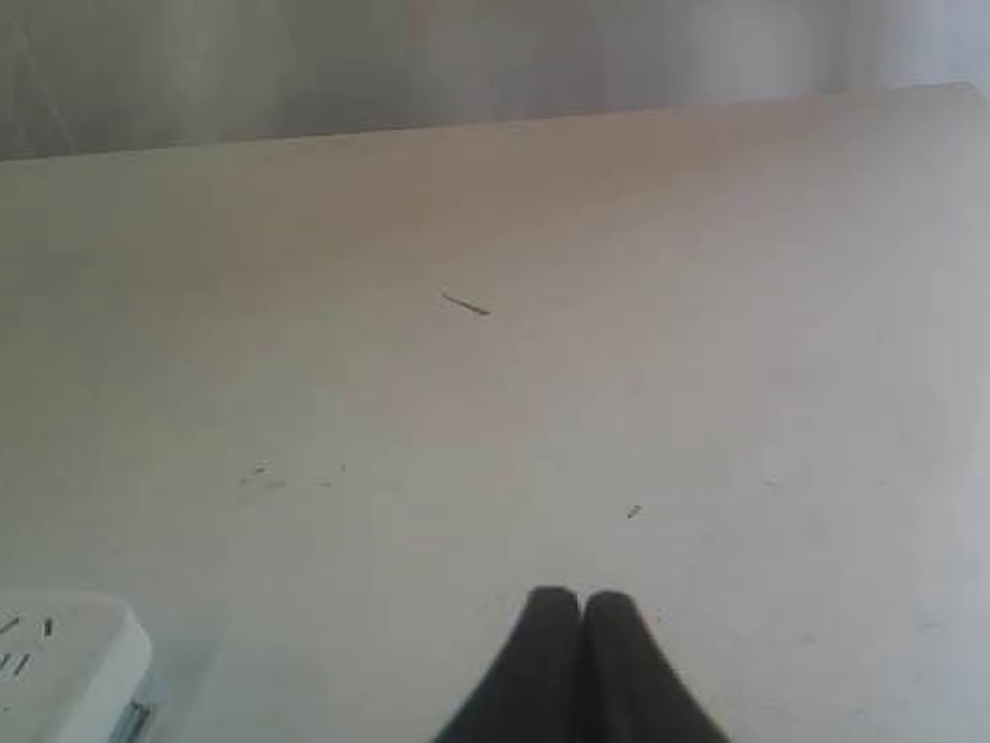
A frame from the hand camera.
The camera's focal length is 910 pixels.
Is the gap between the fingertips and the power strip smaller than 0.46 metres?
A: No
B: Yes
B: Yes
